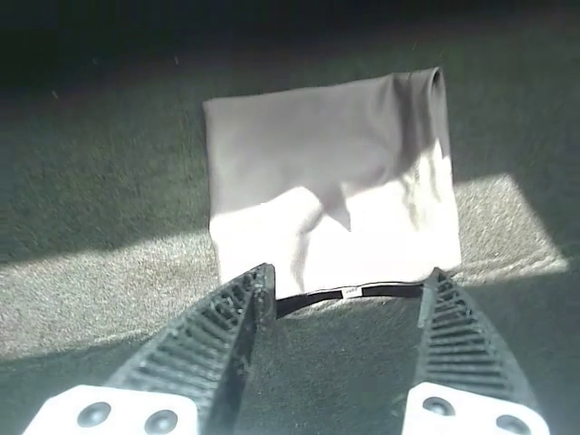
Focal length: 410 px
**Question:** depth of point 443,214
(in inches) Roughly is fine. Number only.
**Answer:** 12

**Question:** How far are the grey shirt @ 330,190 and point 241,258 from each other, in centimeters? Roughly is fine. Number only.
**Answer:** 8

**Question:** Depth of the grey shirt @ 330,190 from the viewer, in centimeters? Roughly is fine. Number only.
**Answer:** 31

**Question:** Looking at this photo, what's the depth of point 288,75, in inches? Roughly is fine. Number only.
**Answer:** 13

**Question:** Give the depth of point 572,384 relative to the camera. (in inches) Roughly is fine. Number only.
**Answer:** 12

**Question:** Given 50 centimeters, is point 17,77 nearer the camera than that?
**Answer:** yep

